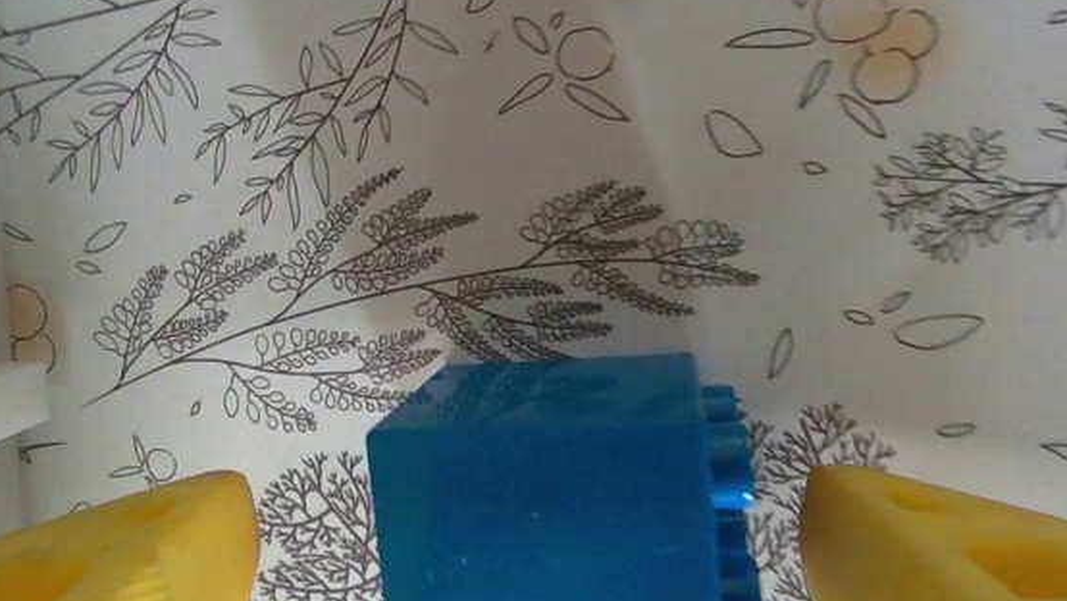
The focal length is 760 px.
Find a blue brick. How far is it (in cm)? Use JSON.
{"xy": [553, 509], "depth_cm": 8.2}
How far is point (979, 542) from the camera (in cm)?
7.1
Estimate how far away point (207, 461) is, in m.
0.126
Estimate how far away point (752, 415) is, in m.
0.108
